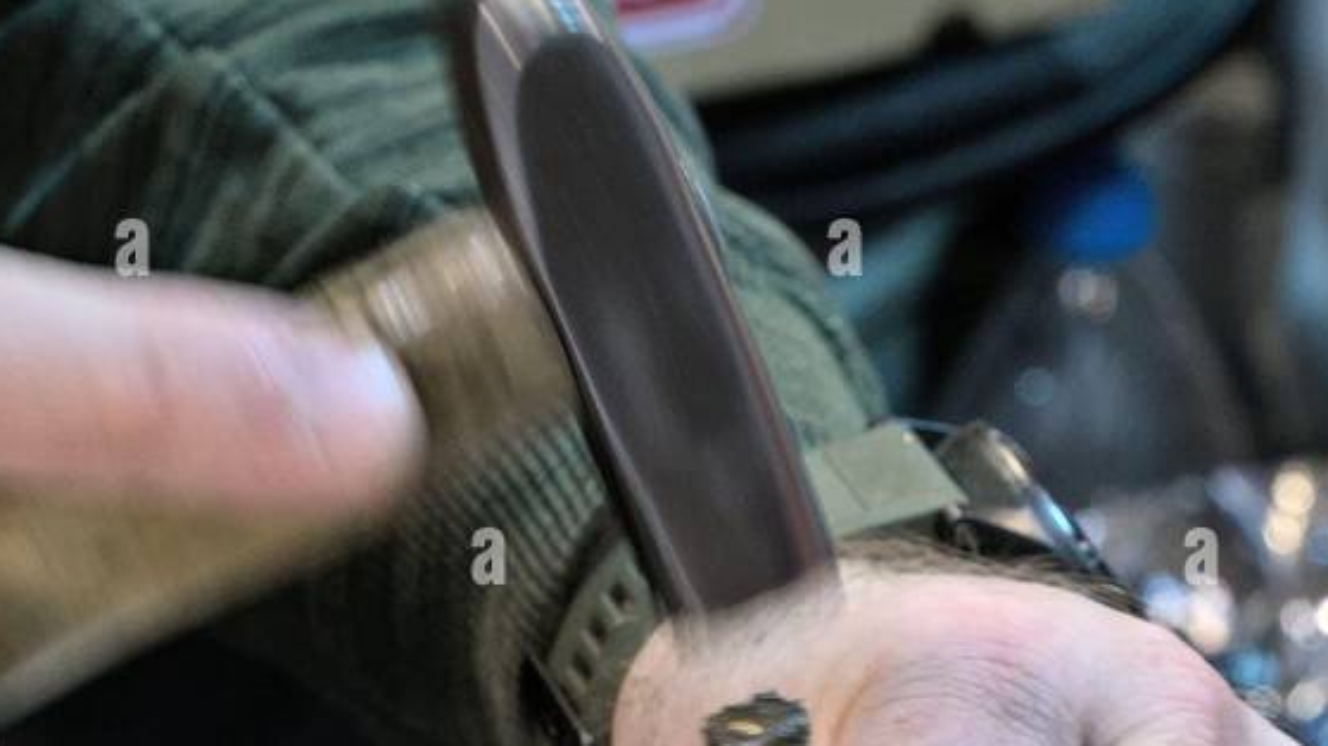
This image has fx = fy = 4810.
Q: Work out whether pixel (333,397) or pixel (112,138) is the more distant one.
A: Probably pixel (112,138).
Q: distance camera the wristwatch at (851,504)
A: It's about 70.2 cm away.
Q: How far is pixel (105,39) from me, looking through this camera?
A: It's 75.8 cm away.
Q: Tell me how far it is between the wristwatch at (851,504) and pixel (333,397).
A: Roughly 16.0 cm.
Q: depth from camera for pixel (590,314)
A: Approximately 56.2 cm.
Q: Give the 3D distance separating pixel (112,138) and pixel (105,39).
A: 1.6 cm or so.
